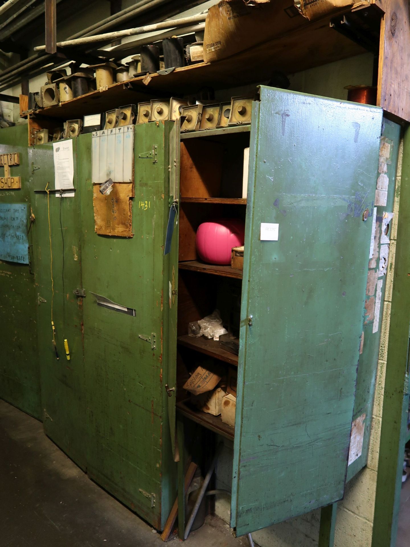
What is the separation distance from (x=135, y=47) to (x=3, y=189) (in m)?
1.59

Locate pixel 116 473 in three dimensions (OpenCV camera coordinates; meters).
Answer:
(-0.51, 1.17, 2.43)

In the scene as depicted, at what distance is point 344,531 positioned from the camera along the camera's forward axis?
2.04 metres

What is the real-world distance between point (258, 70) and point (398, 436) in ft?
5.89

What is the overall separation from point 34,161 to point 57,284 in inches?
32.6

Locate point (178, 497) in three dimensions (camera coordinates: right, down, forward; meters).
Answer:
(-0.14, 1.18, 2.19)

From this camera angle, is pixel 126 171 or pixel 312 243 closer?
pixel 312 243

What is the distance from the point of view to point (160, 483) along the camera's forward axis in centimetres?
218

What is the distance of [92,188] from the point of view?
2271mm

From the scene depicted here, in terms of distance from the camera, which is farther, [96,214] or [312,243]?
[96,214]

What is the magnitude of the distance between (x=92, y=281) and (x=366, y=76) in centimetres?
172

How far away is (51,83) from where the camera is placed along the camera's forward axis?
2.78 meters

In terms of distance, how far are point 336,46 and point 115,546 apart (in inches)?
102

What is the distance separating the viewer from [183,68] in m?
1.92

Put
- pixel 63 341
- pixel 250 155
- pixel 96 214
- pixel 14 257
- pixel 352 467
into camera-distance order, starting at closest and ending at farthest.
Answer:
1. pixel 250 155
2. pixel 352 467
3. pixel 96 214
4. pixel 63 341
5. pixel 14 257

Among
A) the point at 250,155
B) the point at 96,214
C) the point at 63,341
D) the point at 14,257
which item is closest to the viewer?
the point at 250,155

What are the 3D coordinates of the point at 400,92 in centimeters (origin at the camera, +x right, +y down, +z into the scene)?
(77, -71, 164)

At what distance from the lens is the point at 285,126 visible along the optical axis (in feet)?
4.62

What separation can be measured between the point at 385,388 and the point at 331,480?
1.56ft

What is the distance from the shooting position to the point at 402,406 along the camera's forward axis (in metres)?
1.84

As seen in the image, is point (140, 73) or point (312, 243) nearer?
point (312, 243)

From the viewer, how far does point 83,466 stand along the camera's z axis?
2689mm

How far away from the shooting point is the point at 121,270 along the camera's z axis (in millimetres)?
2197
